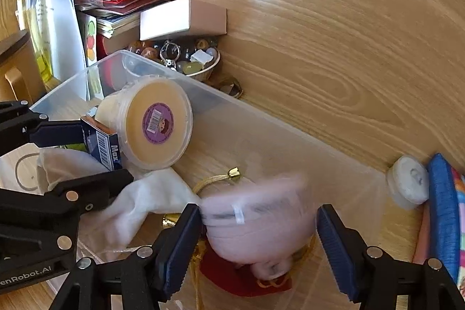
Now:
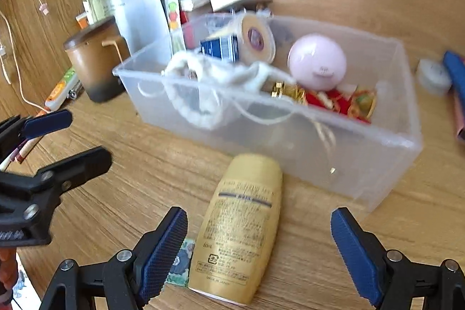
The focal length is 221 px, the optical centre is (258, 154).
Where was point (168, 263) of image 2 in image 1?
on the gripper
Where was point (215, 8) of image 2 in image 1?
[143, 38]
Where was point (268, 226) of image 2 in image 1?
out of view
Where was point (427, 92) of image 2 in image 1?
[394, 204]
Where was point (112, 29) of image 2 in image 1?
[19, 55]
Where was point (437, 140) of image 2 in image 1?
hidden
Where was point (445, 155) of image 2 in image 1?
hidden
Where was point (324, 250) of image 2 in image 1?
out of view
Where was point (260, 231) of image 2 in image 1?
out of view
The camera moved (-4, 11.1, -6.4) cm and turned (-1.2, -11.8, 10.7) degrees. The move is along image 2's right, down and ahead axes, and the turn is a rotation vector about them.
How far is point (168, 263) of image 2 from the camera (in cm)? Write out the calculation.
Same point in image 1: it moves with the camera, so can't triangulate
Depth ≈ 8.1 cm
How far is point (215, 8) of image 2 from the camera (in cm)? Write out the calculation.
Same point in image 1: (143, 38)
Lens distortion: too large to triangulate
Depth ≈ 27.5 cm
